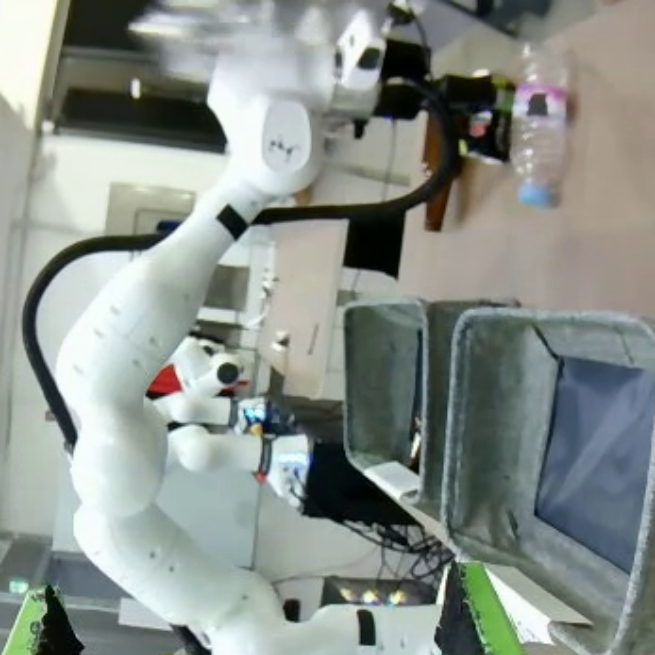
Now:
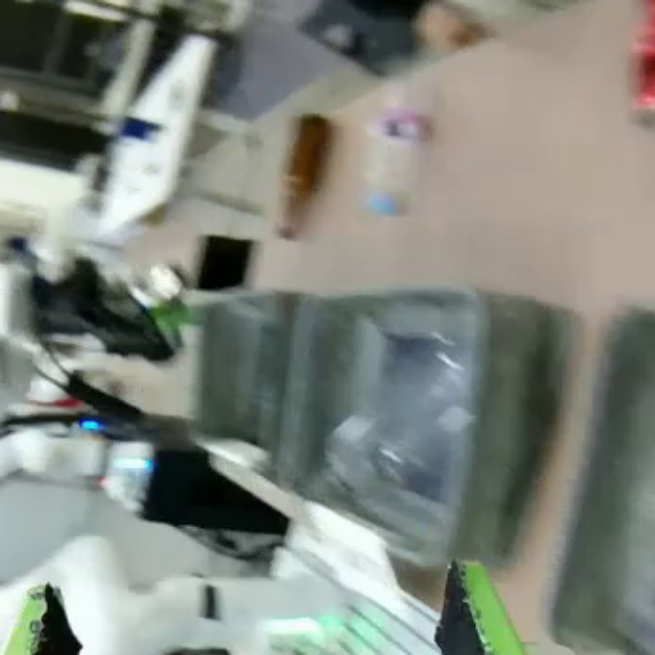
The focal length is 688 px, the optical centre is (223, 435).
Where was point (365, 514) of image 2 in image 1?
[534, 568]
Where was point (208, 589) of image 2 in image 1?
[364, 616]
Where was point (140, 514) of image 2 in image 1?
[301, 511]
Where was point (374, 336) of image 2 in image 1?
[541, 356]
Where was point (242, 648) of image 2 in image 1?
out of view
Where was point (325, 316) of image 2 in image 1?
[481, 334]
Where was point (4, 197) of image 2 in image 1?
[153, 182]
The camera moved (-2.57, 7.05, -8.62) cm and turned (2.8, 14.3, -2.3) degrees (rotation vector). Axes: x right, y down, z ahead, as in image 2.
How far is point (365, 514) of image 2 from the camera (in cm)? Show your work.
Match in image 1: (534, 568)
Lens distortion: too large to triangulate
Depth ≈ 66.2 cm
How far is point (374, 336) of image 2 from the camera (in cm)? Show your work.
Match in image 1: (541, 356)
Lens distortion: too large to triangulate
Depth ≈ 69.6 cm
